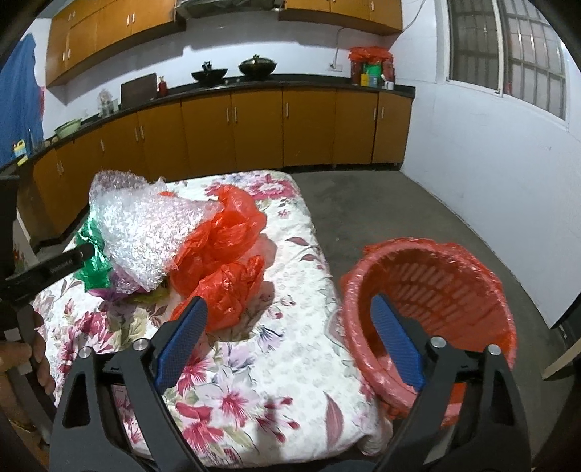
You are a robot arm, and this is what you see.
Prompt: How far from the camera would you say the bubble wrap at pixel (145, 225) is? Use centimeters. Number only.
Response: 22.2

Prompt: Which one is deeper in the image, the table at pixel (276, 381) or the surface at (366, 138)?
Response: surface at (366, 138)

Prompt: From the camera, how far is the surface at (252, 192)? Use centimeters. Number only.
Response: 47.5

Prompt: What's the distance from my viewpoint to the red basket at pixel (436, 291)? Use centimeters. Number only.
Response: 34.5

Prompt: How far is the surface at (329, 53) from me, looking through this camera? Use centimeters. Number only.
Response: 166.1

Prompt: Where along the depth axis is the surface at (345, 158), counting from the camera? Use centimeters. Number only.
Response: 183.2

